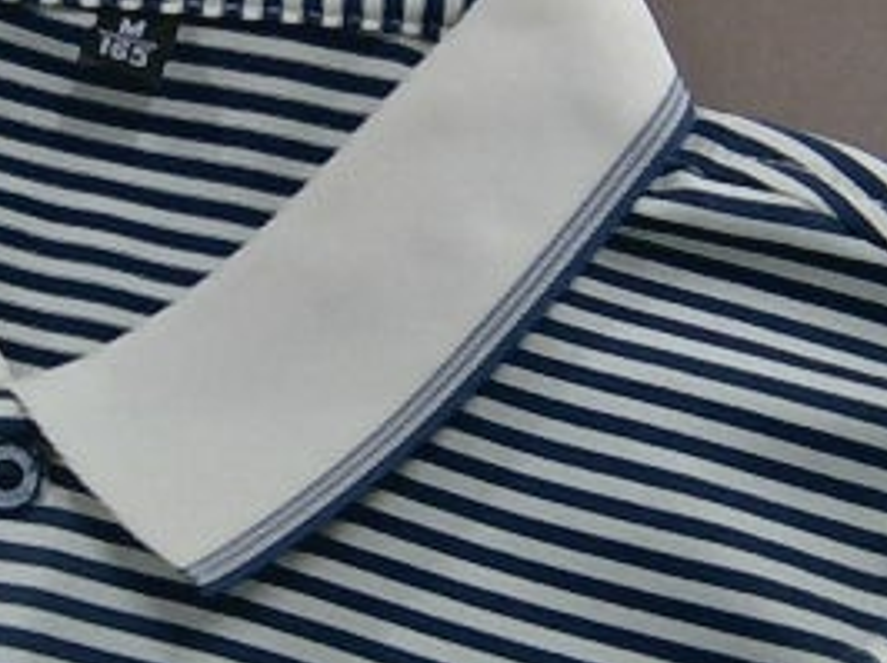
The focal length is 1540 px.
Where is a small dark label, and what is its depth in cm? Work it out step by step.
Location: (131, 41)
Edge pixels: (86, 37), (168, 53)
Apparent size = √((168 - 86)² + (53 - 37)²) = 84 px
True size ≈ 1.4 cm
Distance from the camera = focal length × true size / apparent size = 1540 × 1.4 / 84 = 25.7 cm
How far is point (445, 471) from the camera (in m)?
0.24
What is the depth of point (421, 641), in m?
0.23
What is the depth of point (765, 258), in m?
0.24
